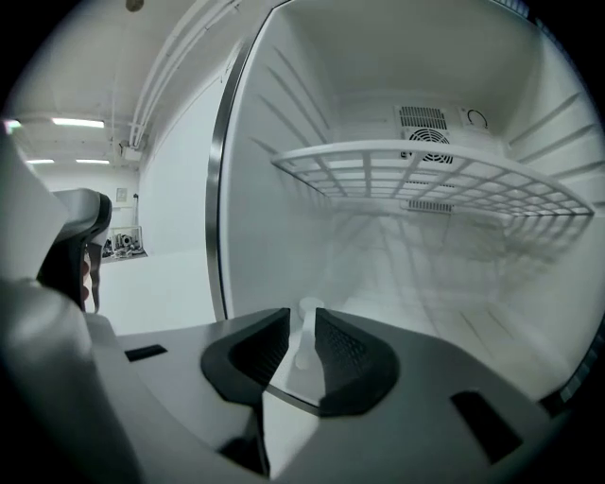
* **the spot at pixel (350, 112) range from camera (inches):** 8.6
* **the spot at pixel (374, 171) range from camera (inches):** 4.8
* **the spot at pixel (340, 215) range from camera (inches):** 9.9
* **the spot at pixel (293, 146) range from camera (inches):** 5.2
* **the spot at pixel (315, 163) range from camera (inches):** 4.5
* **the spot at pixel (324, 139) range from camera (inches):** 8.0
